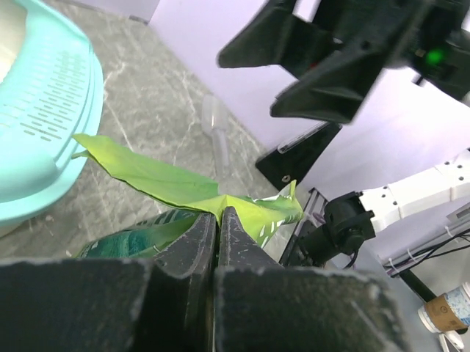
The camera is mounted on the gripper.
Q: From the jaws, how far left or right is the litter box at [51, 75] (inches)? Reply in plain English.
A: To be in line with the litter box at [51, 75], the fingertips should slide 7.3 in to the left.
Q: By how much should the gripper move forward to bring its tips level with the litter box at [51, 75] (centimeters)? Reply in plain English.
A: The forward offset of the litter box at [51, 75] from the gripper's fingertips along the tool axis is 18.5 cm.
